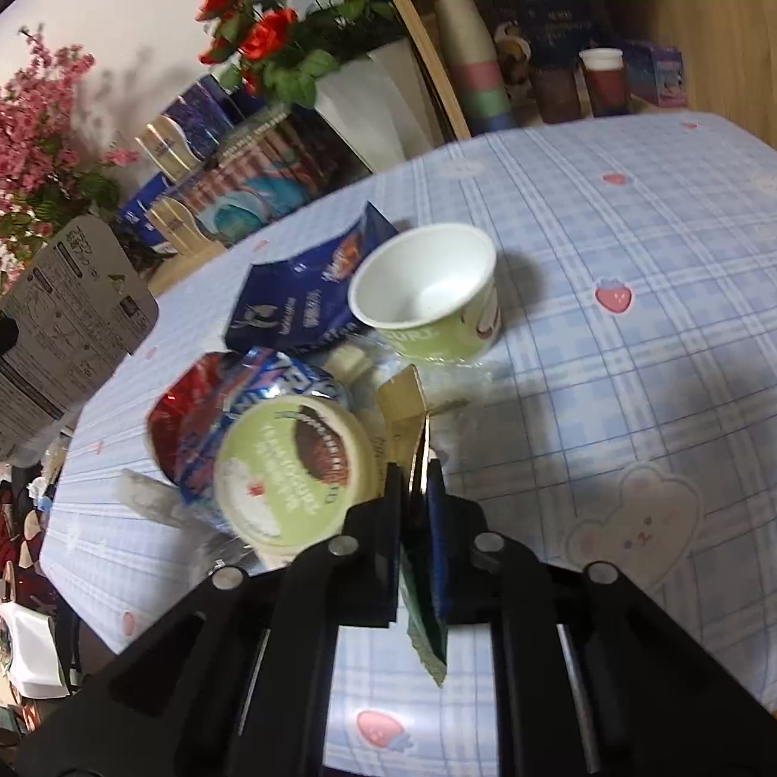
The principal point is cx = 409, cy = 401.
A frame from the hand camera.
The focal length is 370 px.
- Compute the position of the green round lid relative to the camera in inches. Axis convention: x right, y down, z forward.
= -2.1, 1.7, 6.6
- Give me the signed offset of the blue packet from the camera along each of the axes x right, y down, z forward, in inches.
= -3.8, -2.9, 11.9
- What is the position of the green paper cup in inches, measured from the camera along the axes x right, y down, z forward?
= 0.5, -2.3, 9.6
